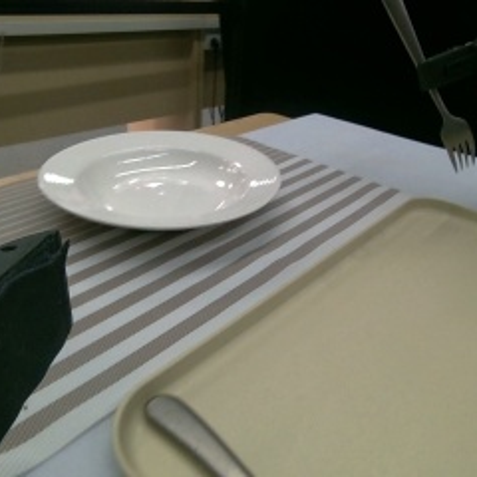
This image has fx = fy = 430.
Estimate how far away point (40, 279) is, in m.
0.079
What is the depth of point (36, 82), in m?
1.471
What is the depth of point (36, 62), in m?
1.448
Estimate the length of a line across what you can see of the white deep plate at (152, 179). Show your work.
Real span ~ 20.5 cm
Edge pixels: (38, 180), (279, 180)
Span in the image = 279 - 38 = 241 px
